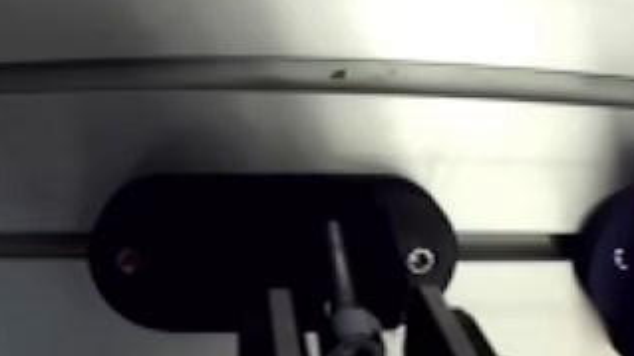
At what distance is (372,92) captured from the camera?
0.211 meters

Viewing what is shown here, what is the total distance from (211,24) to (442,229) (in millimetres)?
86

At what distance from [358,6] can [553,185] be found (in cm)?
8.0

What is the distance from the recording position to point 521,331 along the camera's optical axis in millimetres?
238

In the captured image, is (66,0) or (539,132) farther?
(539,132)

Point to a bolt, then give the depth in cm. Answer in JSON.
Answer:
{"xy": [348, 345], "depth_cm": 16.9}

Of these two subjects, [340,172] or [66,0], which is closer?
[66,0]

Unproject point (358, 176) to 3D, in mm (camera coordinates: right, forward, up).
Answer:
(12, 213, 1)

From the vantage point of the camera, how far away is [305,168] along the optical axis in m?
0.214

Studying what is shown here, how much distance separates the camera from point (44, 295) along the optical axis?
0.215m

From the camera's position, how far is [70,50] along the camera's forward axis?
196 mm

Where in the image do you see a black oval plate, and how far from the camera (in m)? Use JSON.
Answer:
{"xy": [175, 253], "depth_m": 0.205}

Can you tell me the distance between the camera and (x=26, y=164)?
0.667ft

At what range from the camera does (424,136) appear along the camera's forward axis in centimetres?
21.5

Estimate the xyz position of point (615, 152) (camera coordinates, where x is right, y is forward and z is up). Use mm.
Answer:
(93, 224, 9)

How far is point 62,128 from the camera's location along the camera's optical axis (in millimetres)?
202

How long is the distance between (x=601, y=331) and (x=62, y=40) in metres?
0.193

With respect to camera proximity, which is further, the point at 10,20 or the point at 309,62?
the point at 309,62
